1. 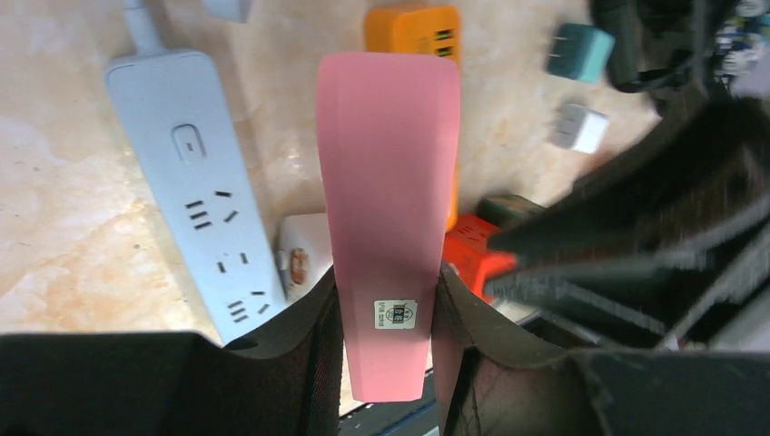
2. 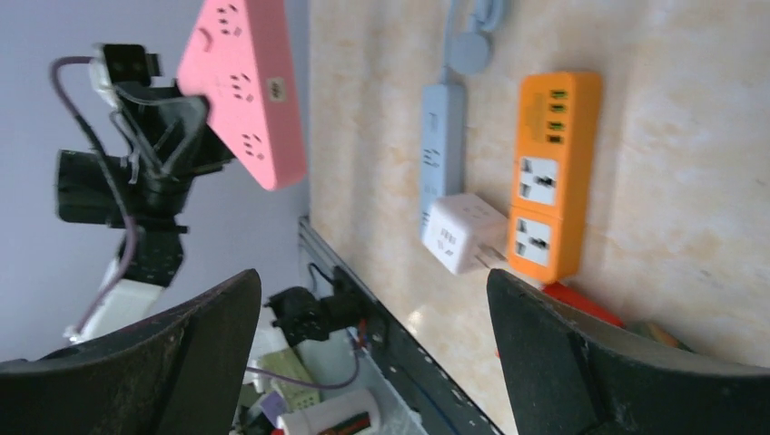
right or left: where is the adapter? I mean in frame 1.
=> Left
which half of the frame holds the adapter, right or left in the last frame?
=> Right
